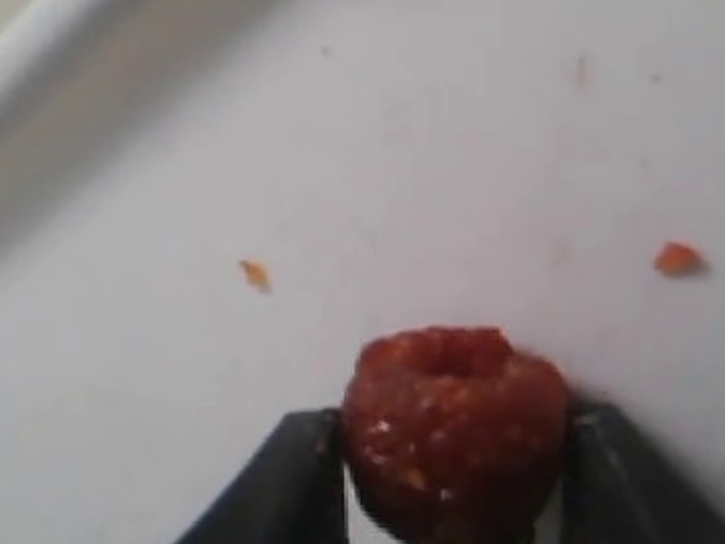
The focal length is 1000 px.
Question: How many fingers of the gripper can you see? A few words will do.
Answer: Two gripper fingers

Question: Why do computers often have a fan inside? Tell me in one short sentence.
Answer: A fan moves air to carry heat away from the parts so they don't overheat.

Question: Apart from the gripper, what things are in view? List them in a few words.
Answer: A bumpy reddish-brown lump, small crumbs, a white tray-like surface

Question: how about the white tray located at (x=100, y=386), is it farther than 11cm from the camera
(yes/no)
Answer: yes

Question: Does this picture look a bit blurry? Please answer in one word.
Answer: Yes

